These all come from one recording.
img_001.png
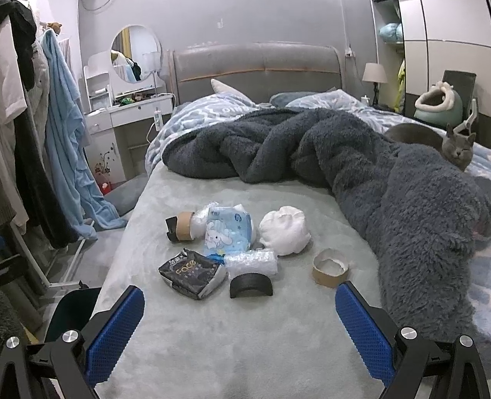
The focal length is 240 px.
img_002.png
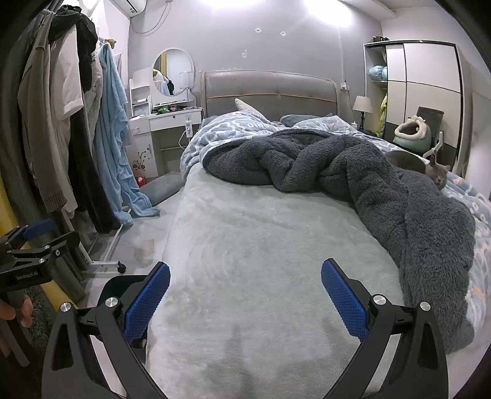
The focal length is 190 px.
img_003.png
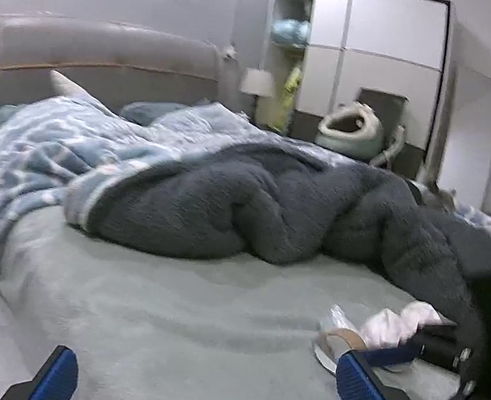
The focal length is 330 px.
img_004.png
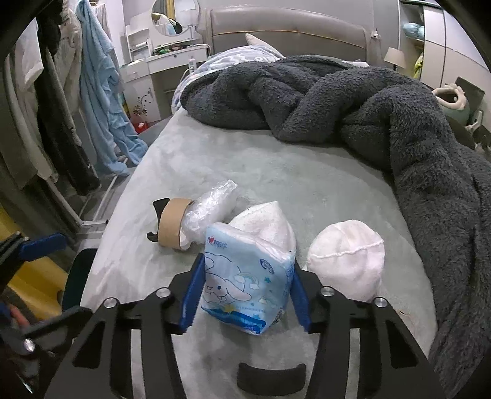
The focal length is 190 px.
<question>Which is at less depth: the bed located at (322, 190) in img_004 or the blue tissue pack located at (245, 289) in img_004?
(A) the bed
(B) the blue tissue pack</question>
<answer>(B) the blue tissue pack</answer>
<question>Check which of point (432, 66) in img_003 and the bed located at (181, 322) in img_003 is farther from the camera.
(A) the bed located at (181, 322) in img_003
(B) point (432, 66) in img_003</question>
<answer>(B) point (432, 66) in img_003</answer>
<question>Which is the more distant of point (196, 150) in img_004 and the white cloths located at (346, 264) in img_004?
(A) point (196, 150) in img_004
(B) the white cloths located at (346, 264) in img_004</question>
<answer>(A) point (196, 150) in img_004</answer>
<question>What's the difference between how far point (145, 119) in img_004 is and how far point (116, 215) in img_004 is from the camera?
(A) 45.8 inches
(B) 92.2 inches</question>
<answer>(A) 45.8 inches</answer>
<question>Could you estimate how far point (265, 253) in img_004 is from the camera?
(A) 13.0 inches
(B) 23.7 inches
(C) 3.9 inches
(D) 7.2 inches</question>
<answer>(C) 3.9 inches</answer>
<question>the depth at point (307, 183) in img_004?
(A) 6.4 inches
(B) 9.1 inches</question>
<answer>(B) 9.1 inches</answer>
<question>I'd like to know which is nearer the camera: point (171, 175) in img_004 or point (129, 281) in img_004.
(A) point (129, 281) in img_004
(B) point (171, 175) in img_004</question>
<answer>(A) point (129, 281) in img_004</answer>
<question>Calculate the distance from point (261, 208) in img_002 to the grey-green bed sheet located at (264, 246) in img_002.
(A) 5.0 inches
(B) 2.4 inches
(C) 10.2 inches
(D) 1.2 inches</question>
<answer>(A) 5.0 inches</answer>
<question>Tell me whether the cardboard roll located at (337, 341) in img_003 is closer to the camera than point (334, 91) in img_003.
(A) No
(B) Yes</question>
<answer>(B) Yes</answer>
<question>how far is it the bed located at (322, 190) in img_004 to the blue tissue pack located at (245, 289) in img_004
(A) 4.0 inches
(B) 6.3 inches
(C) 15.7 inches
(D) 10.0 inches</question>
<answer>(B) 6.3 inches</answer>
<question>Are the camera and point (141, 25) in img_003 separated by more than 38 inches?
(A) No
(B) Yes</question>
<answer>(B) Yes</answer>
